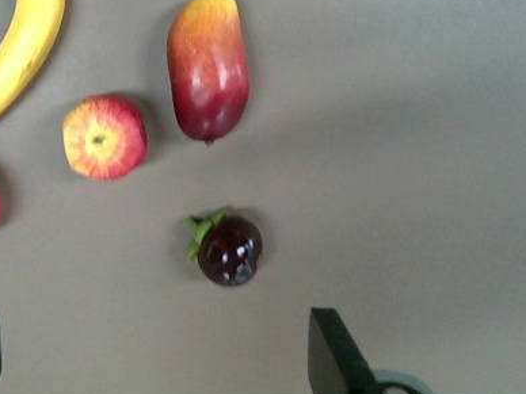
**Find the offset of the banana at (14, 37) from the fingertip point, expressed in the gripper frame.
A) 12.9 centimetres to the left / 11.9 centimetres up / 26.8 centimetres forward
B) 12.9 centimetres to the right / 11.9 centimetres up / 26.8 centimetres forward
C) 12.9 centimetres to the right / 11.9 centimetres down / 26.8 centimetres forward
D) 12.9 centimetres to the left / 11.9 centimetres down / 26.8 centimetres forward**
A)

